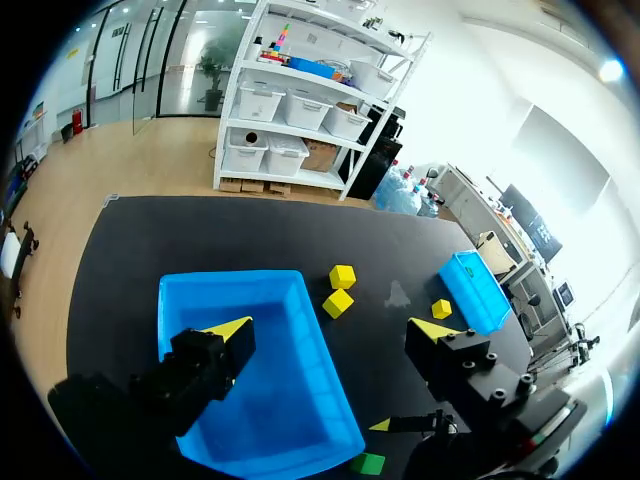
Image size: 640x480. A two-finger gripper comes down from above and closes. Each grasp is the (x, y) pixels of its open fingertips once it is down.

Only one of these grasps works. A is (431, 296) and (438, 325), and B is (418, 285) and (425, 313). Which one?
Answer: A

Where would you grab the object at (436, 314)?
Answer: [[431, 303], [445, 319]]

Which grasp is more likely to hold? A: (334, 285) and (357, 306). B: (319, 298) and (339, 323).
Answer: B

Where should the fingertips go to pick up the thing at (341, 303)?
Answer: [[324, 294], [347, 317]]

